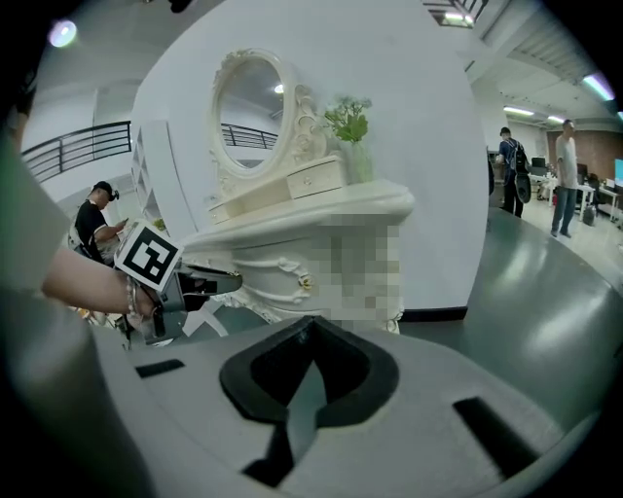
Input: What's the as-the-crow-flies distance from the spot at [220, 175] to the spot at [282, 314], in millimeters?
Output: Best guess: 819 millimeters.
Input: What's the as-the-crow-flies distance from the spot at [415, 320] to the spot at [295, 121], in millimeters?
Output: Best guess: 1120 millimeters.
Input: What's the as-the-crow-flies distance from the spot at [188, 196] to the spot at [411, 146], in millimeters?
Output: Best guess: 1516 millimeters.
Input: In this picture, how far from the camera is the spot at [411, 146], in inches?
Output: 14.8 inches or so.
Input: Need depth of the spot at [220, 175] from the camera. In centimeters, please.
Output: 68.7 centimeters, roughly.
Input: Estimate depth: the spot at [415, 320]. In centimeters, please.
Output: The depth is 67.9 centimeters.
